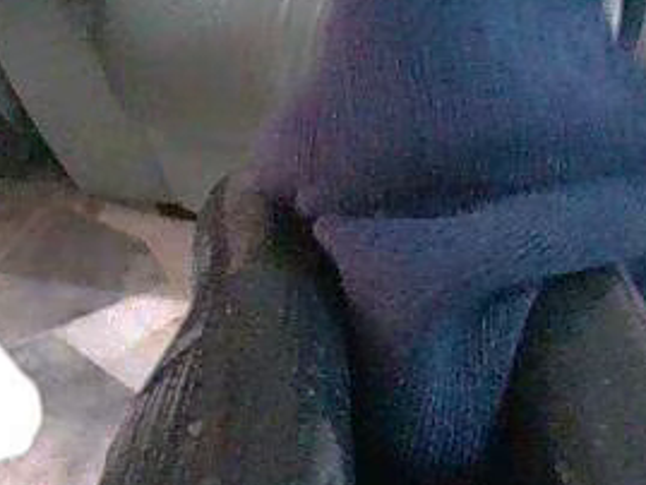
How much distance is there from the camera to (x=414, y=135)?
6.9cm

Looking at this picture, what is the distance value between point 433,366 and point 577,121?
0.02 meters

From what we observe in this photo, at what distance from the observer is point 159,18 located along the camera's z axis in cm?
98.3

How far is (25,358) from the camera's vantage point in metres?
1.18

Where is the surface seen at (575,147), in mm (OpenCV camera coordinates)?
(18, -7, 69)

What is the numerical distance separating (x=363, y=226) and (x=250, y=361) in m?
0.01

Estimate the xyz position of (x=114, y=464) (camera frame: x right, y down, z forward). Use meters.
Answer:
(-0.013, 0.014, 0.064)

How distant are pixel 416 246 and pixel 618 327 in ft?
0.05

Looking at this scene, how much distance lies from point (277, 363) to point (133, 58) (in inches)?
39.43

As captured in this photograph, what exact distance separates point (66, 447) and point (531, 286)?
1090 millimetres

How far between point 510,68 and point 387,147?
0.01 m

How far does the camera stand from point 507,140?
0.222 feet

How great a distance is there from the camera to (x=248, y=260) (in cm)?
7.0

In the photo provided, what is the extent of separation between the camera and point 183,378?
0.06 meters

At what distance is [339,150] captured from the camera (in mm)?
72

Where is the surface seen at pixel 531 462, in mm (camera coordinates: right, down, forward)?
(13, 13, 62)

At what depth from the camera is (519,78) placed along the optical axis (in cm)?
6.8

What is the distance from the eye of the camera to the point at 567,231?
0.07 meters
